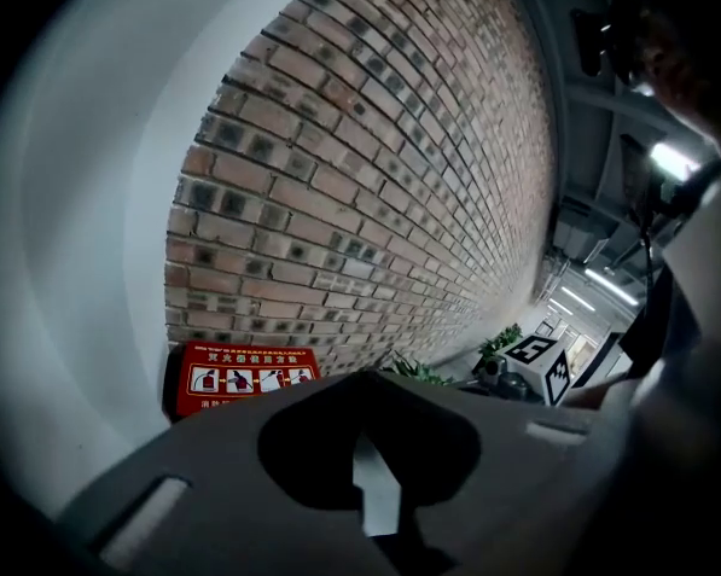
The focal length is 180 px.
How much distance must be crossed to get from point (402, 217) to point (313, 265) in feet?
1.031

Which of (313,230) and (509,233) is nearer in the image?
(313,230)

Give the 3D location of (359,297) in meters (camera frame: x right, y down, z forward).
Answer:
(-0.004, 0.034, 0.641)

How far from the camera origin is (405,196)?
0.503m

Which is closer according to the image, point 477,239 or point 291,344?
point 291,344

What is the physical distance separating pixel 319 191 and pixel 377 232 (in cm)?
21.3

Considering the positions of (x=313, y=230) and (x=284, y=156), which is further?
(x=313, y=230)

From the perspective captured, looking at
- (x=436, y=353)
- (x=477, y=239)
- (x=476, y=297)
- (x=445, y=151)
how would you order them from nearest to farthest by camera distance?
(x=445, y=151)
(x=477, y=239)
(x=476, y=297)
(x=436, y=353)

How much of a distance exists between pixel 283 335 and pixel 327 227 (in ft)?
1.202

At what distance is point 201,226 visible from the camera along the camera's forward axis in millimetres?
288

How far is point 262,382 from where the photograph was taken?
398mm

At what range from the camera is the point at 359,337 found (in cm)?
78.1

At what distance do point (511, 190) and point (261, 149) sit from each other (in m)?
1.293

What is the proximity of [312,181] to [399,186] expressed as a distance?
25.4 cm

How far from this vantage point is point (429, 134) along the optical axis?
418 mm

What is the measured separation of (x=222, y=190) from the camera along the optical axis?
278mm

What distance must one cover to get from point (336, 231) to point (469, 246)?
30.65 inches

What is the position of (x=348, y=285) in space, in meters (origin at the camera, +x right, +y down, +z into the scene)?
(-0.039, -0.008, 0.583)

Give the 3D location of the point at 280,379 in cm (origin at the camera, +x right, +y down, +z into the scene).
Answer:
(-21.2, 24.4, 43.2)

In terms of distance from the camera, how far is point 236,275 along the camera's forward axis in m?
0.382

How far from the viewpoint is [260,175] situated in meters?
0.301

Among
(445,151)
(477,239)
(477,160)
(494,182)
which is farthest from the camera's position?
(477,239)

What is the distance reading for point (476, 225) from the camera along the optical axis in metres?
0.805
